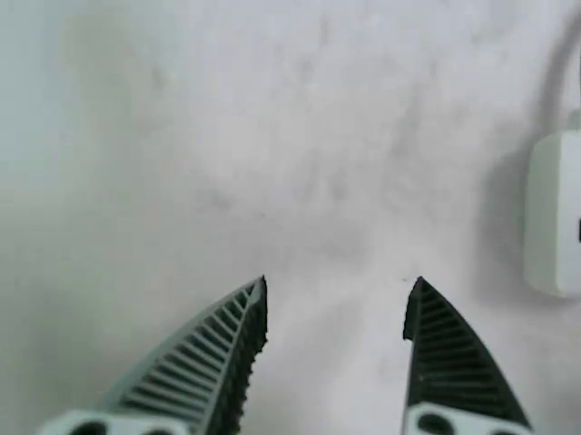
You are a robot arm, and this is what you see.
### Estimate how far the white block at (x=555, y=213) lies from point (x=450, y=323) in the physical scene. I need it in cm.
5.3 cm

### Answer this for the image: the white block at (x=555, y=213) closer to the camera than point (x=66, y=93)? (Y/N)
Y

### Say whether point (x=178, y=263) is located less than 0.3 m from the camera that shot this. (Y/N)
Y

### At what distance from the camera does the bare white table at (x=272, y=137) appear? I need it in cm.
13.5 cm

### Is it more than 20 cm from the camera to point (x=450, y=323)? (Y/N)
N

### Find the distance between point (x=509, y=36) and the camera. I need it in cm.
12.3 cm

